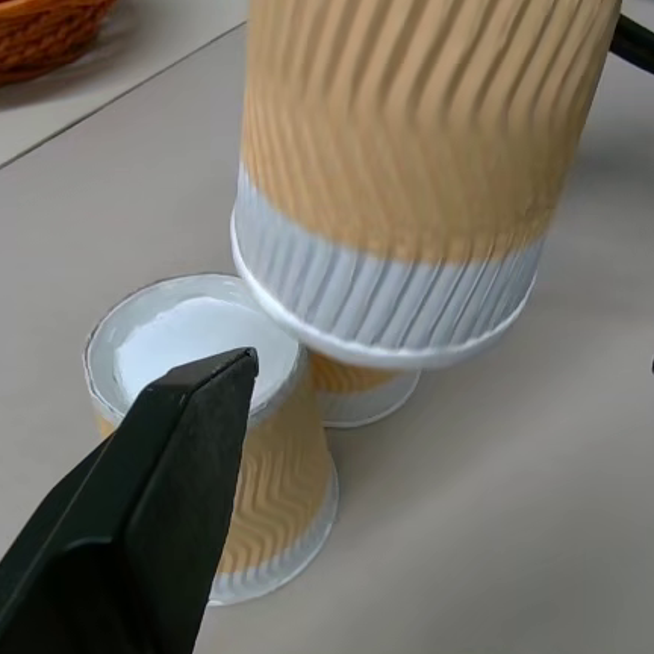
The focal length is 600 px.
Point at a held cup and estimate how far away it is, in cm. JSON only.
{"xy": [420, 147], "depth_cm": 9.9}
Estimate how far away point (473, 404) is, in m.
0.234
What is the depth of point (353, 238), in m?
0.111
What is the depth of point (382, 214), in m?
0.107
